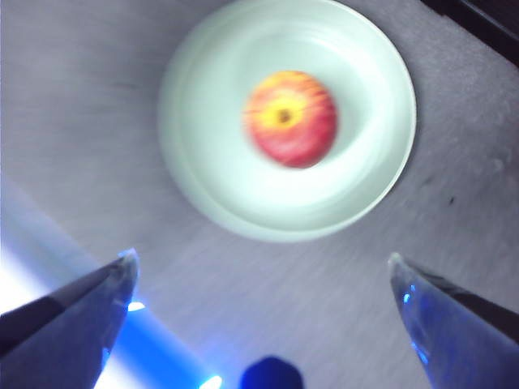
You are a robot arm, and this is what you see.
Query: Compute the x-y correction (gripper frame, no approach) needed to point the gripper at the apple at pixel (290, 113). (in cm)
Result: right: 1.7 cm / up: 3.4 cm
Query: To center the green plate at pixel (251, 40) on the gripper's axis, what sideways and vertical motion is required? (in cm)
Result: left: 1.2 cm / up: 8.1 cm
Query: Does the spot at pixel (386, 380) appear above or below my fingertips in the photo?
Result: below
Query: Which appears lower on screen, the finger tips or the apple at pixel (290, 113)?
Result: the finger tips
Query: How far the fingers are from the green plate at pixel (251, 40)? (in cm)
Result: 24.1 cm
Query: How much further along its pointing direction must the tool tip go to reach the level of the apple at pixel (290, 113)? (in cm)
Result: 13.4 cm
